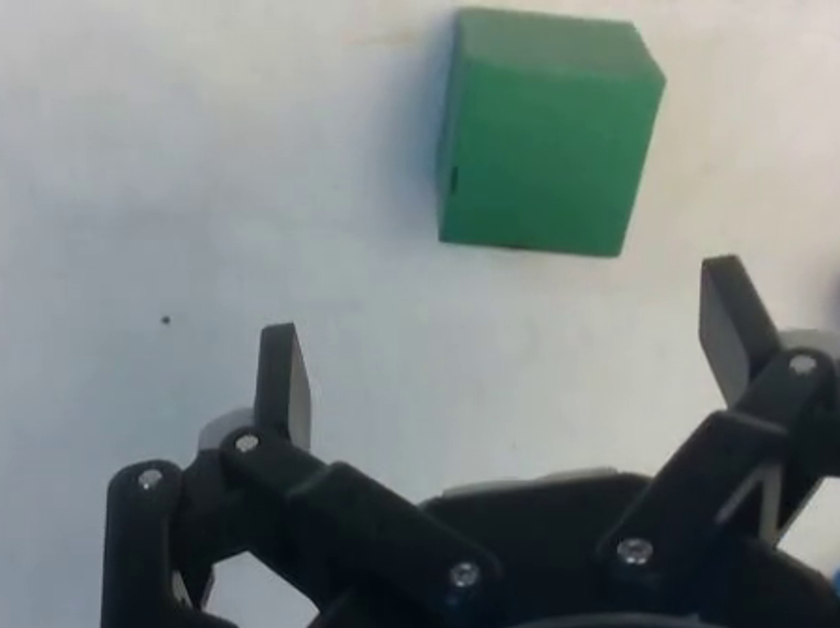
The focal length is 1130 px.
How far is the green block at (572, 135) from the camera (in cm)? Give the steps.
Actual span: about 5.1 cm
Opposite edges: (446, 122), (647, 143)
Apparent span = sqrt((647 - 446)^2 + (143 - 122)^2) = 202 px
Distance = focal length * actual span / apparent span = 1130 * 5.1 / 202 = 28.5 cm
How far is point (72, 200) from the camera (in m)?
0.360
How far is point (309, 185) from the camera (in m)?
0.355
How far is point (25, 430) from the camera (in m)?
0.411
